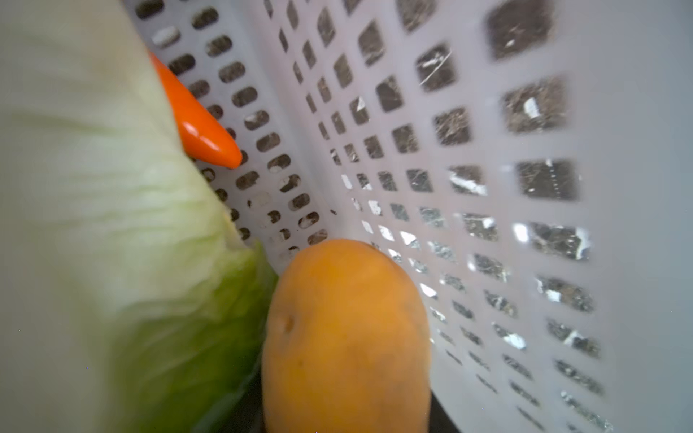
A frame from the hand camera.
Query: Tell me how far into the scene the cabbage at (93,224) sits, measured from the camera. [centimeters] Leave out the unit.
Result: 5.0
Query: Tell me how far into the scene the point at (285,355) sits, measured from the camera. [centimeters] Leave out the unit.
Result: 6.3
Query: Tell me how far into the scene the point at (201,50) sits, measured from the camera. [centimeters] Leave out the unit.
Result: 9.5
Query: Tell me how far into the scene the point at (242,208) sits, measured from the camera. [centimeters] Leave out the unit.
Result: 11.5
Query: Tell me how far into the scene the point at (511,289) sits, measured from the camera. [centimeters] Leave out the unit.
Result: 6.0
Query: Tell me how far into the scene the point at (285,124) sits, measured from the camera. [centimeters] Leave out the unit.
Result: 10.7
